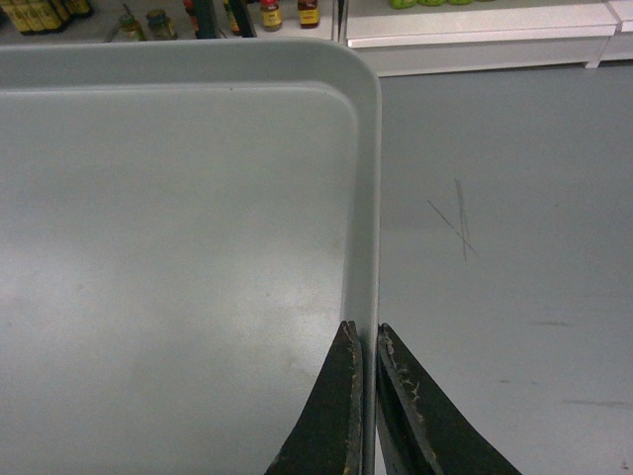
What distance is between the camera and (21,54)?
0.154 metres

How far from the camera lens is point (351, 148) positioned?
0.452ft

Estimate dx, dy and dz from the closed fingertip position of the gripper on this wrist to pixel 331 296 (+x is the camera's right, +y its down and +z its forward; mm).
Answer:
(-7, -8, 13)

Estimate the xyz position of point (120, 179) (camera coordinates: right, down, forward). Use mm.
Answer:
(-72, -23, 138)

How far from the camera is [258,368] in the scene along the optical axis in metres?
0.105

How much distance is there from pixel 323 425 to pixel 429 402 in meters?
0.020

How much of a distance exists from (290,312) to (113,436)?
5.5cm

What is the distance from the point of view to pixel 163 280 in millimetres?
118

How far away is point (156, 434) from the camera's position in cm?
9.8

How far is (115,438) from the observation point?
9.9 cm

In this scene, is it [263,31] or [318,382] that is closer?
[318,382]

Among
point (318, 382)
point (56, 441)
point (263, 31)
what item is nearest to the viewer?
point (318, 382)

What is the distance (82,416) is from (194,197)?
0.233ft

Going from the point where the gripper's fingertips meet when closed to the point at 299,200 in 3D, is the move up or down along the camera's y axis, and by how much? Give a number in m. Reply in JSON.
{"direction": "up", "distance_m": 0.037}

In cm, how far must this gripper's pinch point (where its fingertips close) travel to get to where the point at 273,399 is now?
2.8

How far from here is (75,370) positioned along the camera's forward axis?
0.351 feet

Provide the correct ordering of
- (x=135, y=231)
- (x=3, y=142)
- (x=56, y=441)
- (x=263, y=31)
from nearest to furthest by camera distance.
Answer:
(x=56, y=441) < (x=135, y=231) < (x=3, y=142) < (x=263, y=31)

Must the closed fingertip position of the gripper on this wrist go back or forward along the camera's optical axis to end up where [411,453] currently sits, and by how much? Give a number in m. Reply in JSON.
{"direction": "back", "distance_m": 0.035}

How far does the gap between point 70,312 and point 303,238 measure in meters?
0.071

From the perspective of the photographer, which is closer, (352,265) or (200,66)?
(352,265)

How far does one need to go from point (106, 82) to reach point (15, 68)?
1.42 inches

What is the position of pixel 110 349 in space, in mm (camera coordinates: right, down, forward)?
(-59, 29, 109)

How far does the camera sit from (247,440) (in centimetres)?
9.8

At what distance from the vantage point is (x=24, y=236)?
12.8cm

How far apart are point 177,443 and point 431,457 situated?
66 millimetres

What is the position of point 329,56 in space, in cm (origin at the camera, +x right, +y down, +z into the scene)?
(0.2, -6.8, 14.2)
